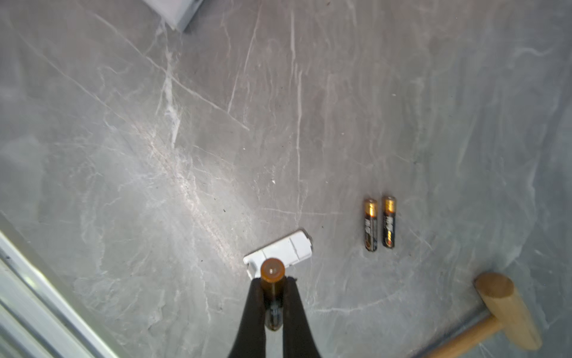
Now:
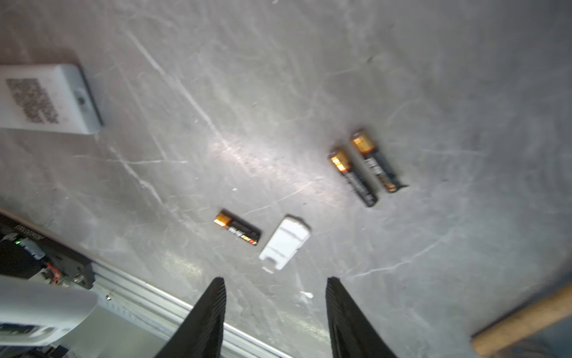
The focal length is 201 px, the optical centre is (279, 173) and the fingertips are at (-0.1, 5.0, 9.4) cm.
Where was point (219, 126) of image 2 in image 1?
[303, 126]
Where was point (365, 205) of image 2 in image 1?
[364, 249]
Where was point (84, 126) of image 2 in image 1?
[175, 15]
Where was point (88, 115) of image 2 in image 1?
[188, 12]
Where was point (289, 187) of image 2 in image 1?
[321, 207]
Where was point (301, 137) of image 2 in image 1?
[354, 177]
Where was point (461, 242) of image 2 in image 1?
[397, 303]
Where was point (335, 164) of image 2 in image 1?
[368, 209]
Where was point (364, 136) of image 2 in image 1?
[393, 202]
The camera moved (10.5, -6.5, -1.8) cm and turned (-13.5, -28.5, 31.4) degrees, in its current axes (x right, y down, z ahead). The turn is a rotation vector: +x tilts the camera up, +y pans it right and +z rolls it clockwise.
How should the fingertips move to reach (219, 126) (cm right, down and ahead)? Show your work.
Same point in image 1: (303, 126)
Lens distortion: small
Corrected for the turn = (303, 126) rotated by (13.5, 28.5, -31.4) degrees = (369, 20)
Parallax in x = 369 - 219 = 150 px
Pixels from centre = 369 - 279 = 90 px
Depth = (focal length * move right - pixels from centre * move ahead) / parallax = (201 * 10.5 - 90 * (-1.8)) / 150 = (2110.5 - (-162)) / 150 = 2272.5 / 150 = 15.2 cm
Right of the camera: about -4.5 cm
Down from the camera: about -3.3 cm
From the fingertips = (right, down, depth) - fingertips = (-4.5, -3.3, 15.2) - (-0.1, 5.0, 9.4) = (-4.4, -8.3, 5.8) cm
Is that point where the fingertips would close? no
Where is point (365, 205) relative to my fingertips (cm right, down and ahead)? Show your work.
Same point in image 1: (364, 249)
Lens distortion: small
Corrected for the turn = (364, 249) rotated by (13.5, 28.5, -31.4) degrees = (551, 109)
Parallax in x = 551 - 365 = 186 px
Pixels from centre = 551 - 279 = 272 px
Depth = (focal length * move right - pixels from centre * move ahead) / parallax = (201 * 10.5 - 272 * (-1.8)) / 186 = (2110.5 - (-489.6)) / 186 = 2600.1 / 186 = 14.0 cm
Right of the camera: about 6.0 cm
Down from the camera: about 2.0 cm
From the fingertips = (right, down, depth) - fingertips = (6.0, 2.0, 14.0) - (-0.1, 5.0, 9.4) = (6.1, -3.0, 4.6) cm
Is that point where the fingertips would close? no
